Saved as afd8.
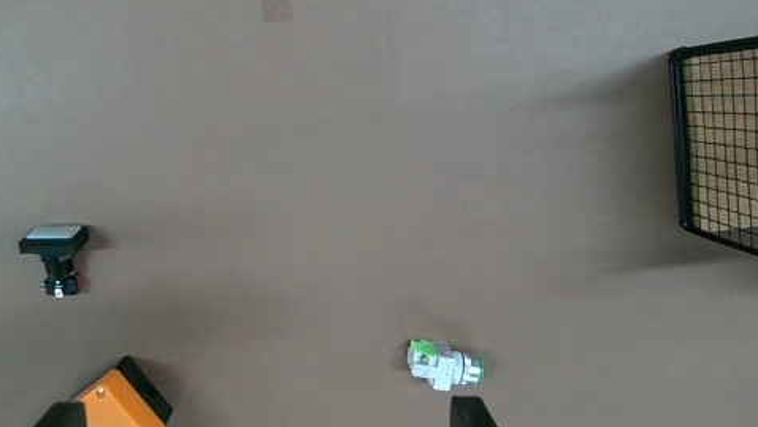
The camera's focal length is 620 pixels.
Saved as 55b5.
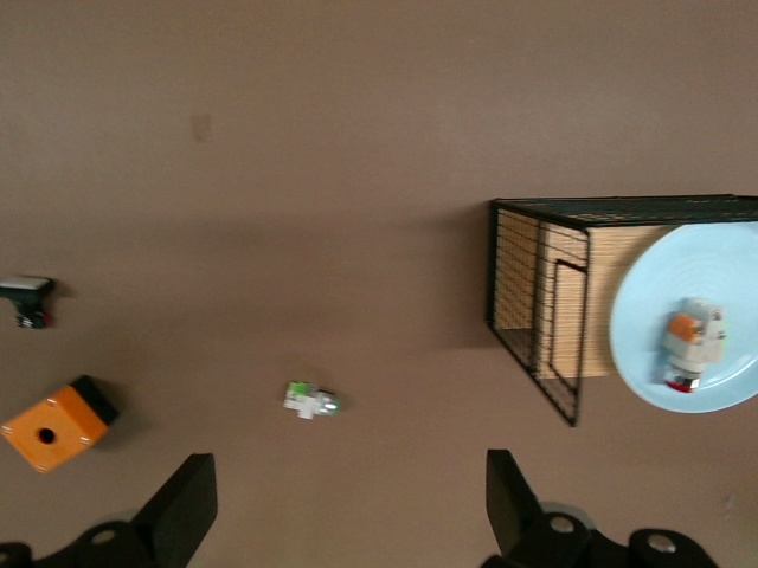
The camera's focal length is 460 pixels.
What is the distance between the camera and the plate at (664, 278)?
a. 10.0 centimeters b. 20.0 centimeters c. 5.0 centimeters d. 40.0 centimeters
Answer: d.
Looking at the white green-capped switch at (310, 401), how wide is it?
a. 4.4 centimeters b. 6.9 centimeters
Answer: a.
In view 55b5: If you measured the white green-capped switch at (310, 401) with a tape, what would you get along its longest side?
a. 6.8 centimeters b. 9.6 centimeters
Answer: a.
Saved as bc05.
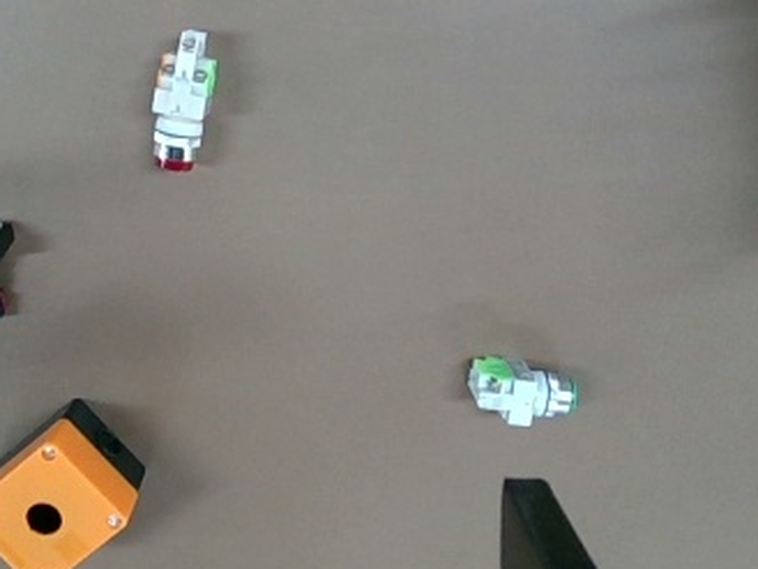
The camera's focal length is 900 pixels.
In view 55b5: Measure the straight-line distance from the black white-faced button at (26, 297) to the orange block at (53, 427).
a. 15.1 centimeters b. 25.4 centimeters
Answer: a.
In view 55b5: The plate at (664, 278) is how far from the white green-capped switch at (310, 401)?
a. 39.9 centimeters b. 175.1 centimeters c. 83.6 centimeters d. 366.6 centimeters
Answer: a.
